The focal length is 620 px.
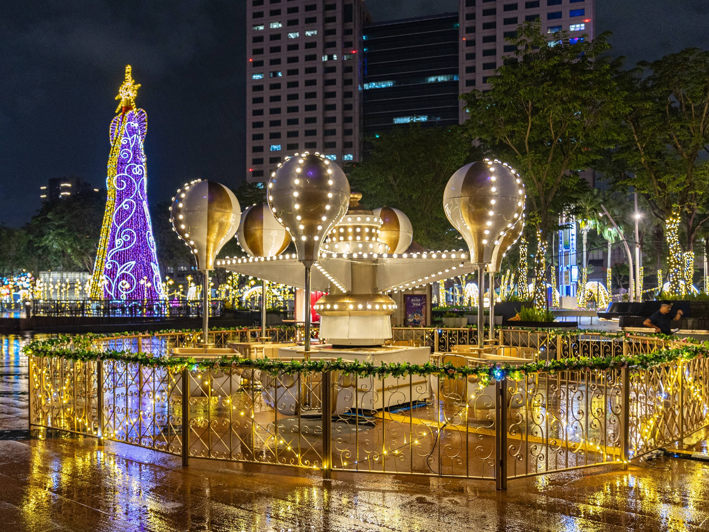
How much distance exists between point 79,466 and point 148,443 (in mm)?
934

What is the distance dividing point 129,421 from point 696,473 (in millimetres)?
7195

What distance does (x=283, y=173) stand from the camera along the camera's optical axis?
385 inches

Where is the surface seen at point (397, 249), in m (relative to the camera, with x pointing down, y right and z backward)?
(-0.36, 0.95, -13.58)

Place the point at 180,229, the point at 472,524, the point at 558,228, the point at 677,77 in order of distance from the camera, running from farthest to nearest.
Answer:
the point at 558,228, the point at 677,77, the point at 180,229, the point at 472,524

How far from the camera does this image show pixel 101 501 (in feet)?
20.0

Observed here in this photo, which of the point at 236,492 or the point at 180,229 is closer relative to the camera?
the point at 236,492

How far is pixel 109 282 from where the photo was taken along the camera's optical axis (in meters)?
34.4

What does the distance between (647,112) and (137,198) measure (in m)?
26.3

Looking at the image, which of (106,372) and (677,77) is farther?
(677,77)

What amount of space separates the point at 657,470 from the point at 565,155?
18.6 m

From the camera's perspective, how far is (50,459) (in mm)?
7624

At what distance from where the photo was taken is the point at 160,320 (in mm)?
33917

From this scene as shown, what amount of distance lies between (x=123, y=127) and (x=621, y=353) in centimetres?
2938

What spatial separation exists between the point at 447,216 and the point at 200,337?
7445mm

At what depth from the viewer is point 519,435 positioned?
8663 mm

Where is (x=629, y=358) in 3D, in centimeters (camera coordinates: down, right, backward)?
(112, 333, -746)

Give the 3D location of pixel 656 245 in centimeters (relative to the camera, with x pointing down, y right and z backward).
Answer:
(-160, 2354, -4788)

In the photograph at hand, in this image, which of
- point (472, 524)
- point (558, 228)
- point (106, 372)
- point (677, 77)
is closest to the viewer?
point (472, 524)

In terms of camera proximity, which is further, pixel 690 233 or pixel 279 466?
pixel 690 233

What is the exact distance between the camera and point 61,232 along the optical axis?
59549 millimetres

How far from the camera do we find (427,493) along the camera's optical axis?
6275 mm

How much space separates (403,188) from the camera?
32.1 m
